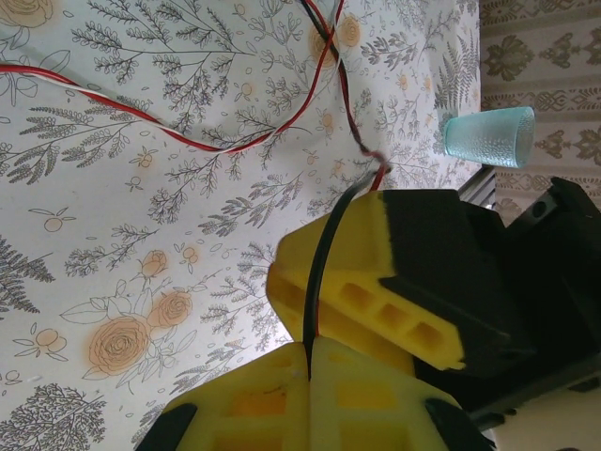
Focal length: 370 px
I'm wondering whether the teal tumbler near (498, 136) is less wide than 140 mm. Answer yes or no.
yes
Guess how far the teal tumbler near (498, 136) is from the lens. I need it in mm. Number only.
454
